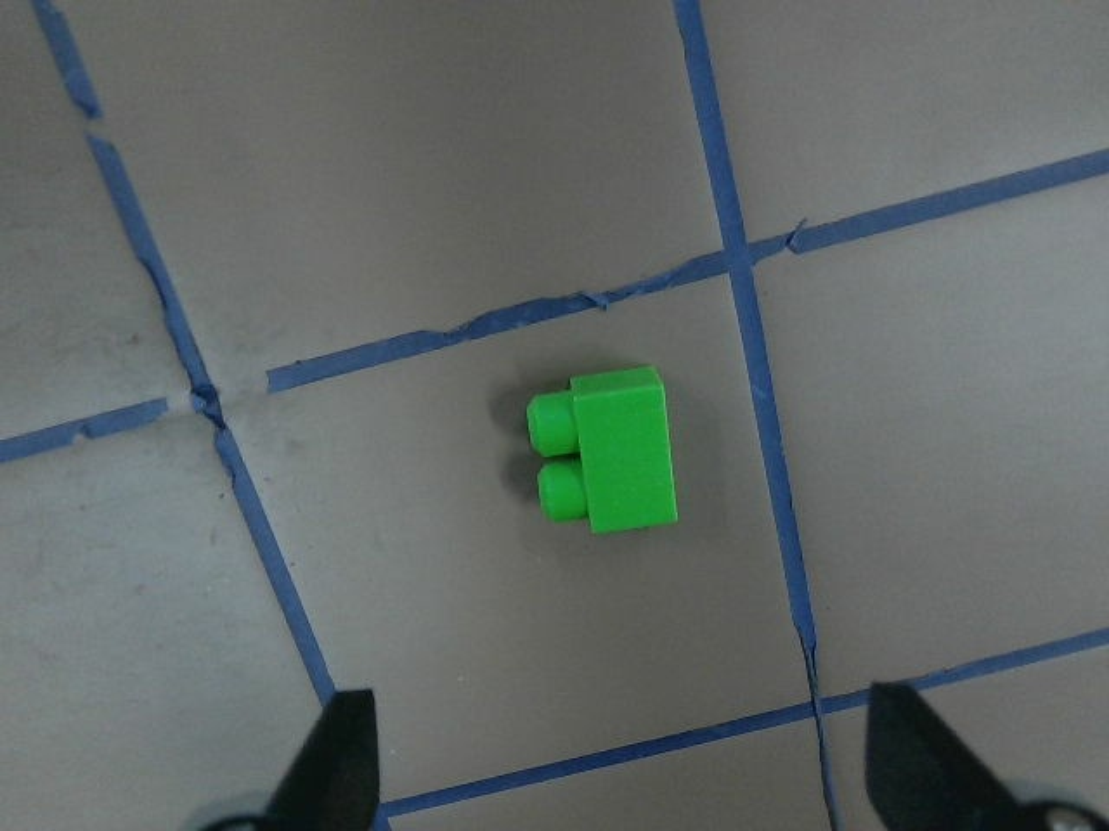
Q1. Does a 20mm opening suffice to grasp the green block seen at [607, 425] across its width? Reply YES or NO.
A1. NO

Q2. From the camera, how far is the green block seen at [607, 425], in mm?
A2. 330mm

